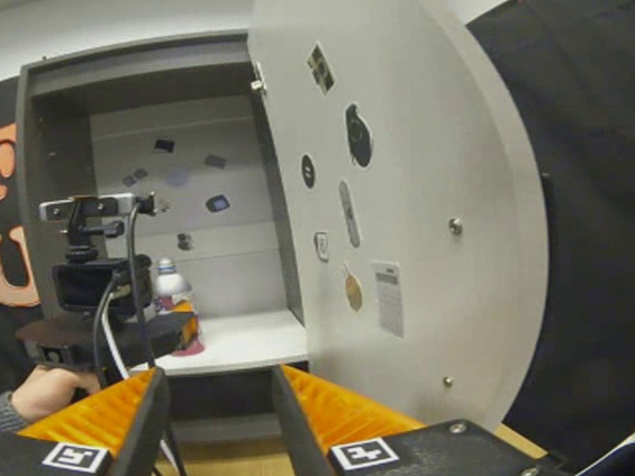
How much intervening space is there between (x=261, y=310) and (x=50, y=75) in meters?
0.808

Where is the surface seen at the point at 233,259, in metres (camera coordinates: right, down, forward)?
(-0.216, 0.062, 0.937)

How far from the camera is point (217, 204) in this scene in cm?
91.4

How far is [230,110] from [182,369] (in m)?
0.723

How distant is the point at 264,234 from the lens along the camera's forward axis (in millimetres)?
958

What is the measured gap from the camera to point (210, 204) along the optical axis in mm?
908

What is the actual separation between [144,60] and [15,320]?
1.092m

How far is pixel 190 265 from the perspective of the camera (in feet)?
2.962

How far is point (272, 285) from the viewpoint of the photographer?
973 mm

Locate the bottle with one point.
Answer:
[169, 273]

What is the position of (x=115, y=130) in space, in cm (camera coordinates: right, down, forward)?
(-49.3, -32.6, 80.7)

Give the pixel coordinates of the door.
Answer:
(404, 157)

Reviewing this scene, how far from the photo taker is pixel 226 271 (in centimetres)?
93.4

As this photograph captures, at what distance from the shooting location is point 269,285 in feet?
3.183

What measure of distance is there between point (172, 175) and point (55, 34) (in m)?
1.060

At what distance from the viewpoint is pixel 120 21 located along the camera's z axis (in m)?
1.180
